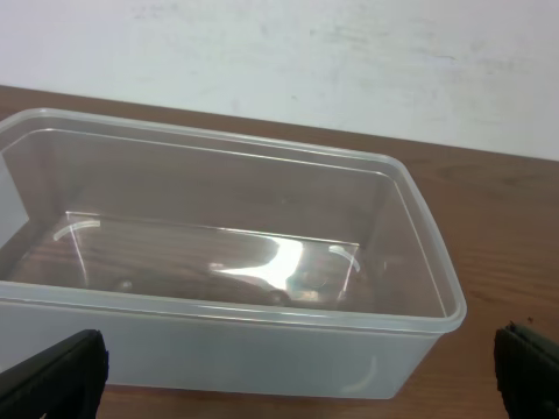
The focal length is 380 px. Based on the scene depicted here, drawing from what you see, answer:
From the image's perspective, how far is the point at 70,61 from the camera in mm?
569

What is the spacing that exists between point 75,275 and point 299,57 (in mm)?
408

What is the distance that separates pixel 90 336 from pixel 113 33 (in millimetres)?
560

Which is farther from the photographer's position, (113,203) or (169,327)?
(113,203)

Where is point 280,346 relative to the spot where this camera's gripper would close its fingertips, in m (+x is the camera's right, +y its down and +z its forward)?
(-0.007, 0.042, 0.114)

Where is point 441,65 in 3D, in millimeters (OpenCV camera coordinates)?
(244, -216, 545)

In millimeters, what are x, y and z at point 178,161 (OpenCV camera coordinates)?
(-87, -42, 339)

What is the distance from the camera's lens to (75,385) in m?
0.087

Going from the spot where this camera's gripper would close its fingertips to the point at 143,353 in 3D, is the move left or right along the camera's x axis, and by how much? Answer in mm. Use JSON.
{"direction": "left", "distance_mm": 83}

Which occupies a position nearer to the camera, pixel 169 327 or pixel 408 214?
pixel 169 327

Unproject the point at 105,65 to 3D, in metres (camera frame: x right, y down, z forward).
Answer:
(-0.251, -0.209, 0.569)

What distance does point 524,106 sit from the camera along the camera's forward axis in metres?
0.576

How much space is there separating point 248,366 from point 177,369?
1.70 inches

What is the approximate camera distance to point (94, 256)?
336 millimetres

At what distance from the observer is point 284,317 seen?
0.633 feet

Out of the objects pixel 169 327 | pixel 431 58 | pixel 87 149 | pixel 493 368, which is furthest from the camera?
pixel 431 58

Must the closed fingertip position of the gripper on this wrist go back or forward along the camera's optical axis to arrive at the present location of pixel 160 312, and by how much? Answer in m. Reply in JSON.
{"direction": "forward", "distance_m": 0.096}

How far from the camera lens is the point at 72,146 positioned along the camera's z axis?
1.096 feet

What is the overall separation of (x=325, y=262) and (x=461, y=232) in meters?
0.182

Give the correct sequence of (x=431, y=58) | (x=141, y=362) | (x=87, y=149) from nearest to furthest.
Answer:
(x=141, y=362) < (x=87, y=149) < (x=431, y=58)

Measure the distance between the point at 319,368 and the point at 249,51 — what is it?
1.510ft

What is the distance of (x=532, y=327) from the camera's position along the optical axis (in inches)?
12.57

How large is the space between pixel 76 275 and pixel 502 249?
1.395 feet

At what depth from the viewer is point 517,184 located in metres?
0.541

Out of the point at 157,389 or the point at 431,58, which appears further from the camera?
the point at 431,58

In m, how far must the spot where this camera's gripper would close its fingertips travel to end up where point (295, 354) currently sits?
0.129

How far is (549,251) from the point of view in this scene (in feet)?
1.353
